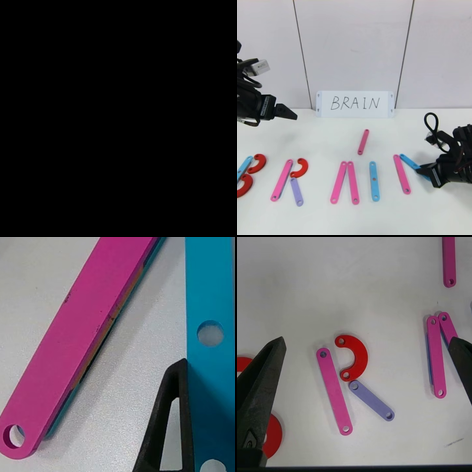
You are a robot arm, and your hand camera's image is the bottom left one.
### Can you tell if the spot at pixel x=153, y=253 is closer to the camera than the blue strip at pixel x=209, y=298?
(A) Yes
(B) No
(B) No

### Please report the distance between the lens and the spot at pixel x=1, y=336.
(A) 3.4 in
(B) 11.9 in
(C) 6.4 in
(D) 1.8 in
(C) 6.4 in

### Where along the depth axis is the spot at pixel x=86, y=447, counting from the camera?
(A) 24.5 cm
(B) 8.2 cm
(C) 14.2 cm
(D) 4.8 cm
(C) 14.2 cm

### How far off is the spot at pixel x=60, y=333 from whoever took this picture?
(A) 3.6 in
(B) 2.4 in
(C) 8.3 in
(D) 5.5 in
(D) 5.5 in

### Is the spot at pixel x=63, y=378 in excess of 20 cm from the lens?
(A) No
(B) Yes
(A) No

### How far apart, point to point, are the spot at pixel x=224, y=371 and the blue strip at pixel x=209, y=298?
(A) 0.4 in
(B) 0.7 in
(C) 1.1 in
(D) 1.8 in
(C) 1.1 in

